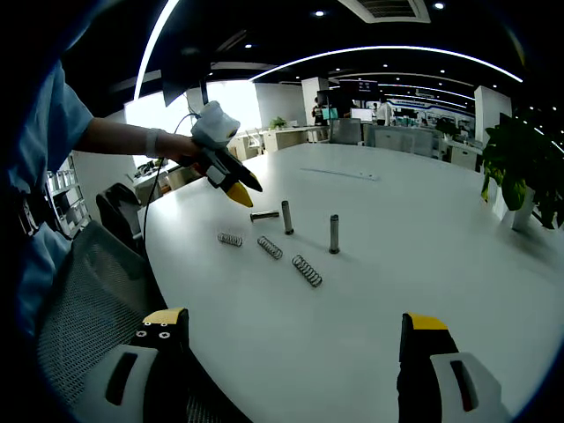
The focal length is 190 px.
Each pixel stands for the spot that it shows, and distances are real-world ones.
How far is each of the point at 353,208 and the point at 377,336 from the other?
0.270 metres

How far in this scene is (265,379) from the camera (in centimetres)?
12.7

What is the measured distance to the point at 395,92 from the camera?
13.228 ft

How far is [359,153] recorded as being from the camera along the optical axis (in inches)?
31.82

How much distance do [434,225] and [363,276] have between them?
0.671ft

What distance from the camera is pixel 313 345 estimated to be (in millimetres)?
156

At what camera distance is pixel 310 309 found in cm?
19.3

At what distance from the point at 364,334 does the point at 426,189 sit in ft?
1.478

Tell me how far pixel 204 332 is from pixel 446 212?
49.1 centimetres

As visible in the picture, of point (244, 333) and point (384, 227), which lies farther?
point (384, 227)

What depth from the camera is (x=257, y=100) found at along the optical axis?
417.3 cm

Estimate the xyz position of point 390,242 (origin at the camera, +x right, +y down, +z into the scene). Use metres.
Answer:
(0.159, 0.029, 0.266)

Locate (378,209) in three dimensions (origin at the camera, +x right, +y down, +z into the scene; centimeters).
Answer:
(18.2, -3.1, 35.6)

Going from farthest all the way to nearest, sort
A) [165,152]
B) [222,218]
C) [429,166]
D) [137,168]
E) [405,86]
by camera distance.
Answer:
1. [405,86]
2. [137,168]
3. [429,166]
4. [222,218]
5. [165,152]

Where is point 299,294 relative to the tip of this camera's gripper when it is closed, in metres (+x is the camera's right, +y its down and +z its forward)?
(0.006, 0.022, 0.088)

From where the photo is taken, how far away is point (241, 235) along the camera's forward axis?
337 millimetres

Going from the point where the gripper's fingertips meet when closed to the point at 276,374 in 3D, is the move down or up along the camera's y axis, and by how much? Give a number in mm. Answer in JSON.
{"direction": "down", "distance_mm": 76}

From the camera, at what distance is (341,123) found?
79.03 inches

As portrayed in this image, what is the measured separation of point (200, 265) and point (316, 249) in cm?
18.9

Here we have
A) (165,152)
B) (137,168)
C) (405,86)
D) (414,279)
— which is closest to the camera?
(414,279)

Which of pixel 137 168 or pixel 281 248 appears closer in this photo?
pixel 281 248

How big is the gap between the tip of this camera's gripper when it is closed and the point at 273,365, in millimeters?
76

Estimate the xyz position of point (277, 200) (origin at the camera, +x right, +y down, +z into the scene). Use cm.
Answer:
(-3.2, -5.8, 44.8)

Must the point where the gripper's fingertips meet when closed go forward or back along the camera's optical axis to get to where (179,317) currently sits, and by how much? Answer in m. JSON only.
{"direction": "back", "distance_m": 0.042}

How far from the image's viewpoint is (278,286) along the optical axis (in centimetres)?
22.7

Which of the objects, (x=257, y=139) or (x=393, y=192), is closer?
(x=393, y=192)

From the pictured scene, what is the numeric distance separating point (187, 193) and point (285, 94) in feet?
17.910
